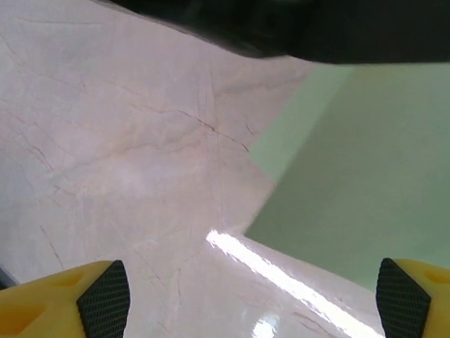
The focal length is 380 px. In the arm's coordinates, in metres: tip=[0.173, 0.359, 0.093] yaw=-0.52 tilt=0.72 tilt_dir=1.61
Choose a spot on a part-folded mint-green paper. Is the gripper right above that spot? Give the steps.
Part-folded mint-green paper: at (417, 159)
Where the gripper would land: (330, 237)
Gap right in the picture ≈ 0.038 m
Gap up in the picture ≈ 0.033 m
Picture right, in the arm's axes = (cos(yaw), sin(yaw)) = (cos(-0.52), sin(-0.52)) = (0.868, -0.497)
Picture up, in the arm's axes = (-sin(yaw), cos(yaw)) = (0.497, 0.868)
Move = gap right * picture right + gap up * picture up = 0.038 * (0.868, -0.497) + 0.033 * (0.497, 0.868) = (0.049, 0.010) m
New position = tip + move = (0.173, 0.359) + (0.049, 0.010) = (0.222, 0.369) m
Length of the move = sqrt(0.049^2 + 0.010^2) = 0.050 m
Lined up (within 0.02 m)? 0.050 >= 0.02, so no
